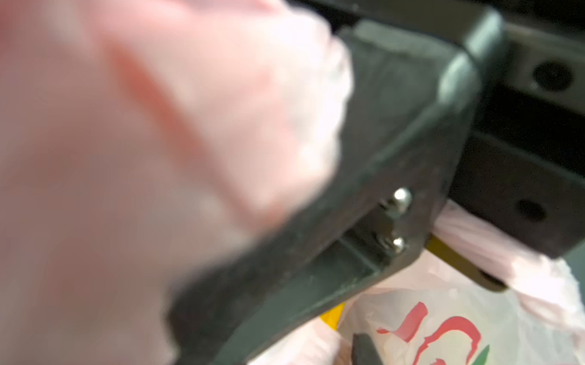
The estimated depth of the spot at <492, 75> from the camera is 2.0 inches.
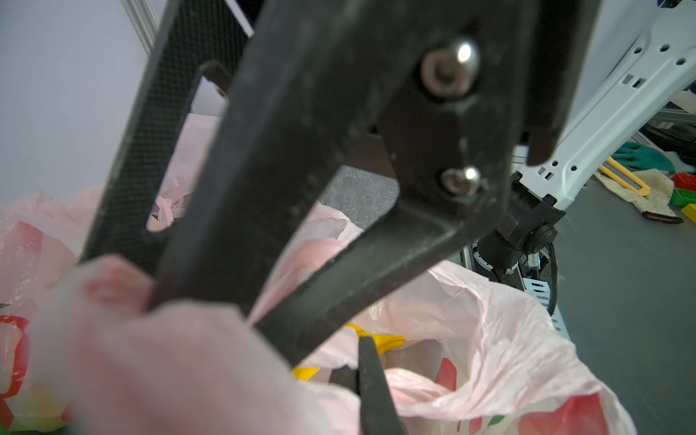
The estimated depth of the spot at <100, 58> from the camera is 19.4 inches.
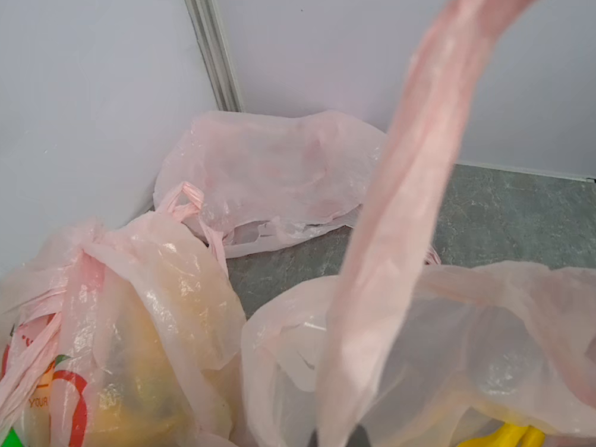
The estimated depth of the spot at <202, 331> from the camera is 12.5 inches.
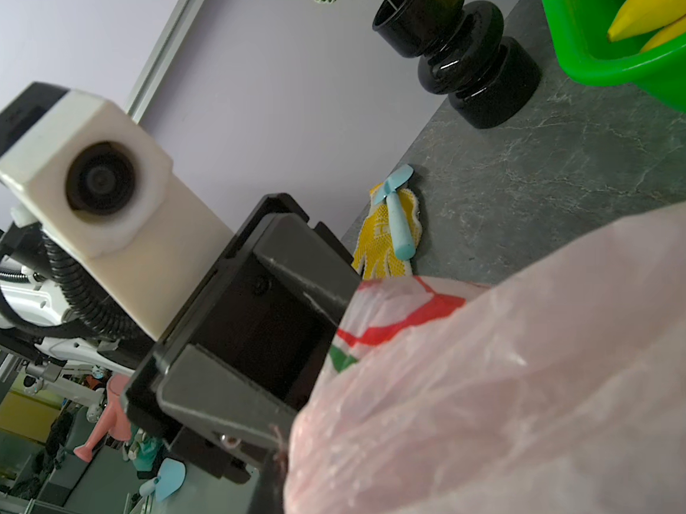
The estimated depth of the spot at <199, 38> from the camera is 21.4 inches.
